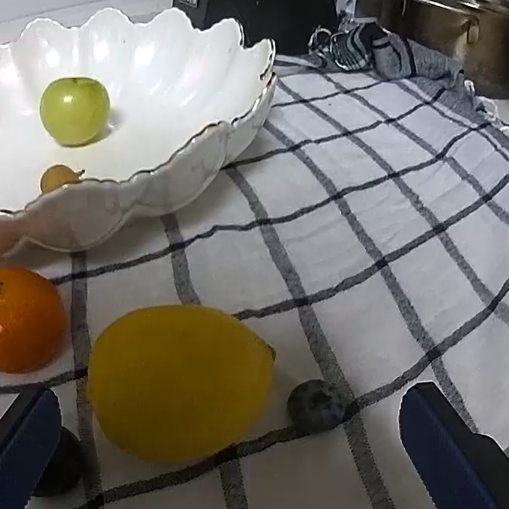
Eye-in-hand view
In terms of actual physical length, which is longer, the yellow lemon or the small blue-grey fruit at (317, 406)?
the yellow lemon

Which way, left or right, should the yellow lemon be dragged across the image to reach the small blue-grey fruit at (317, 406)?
right

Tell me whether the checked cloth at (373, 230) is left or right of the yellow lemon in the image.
right

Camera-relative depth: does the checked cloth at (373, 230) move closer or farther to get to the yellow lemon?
closer

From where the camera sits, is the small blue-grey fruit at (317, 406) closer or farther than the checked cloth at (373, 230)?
closer

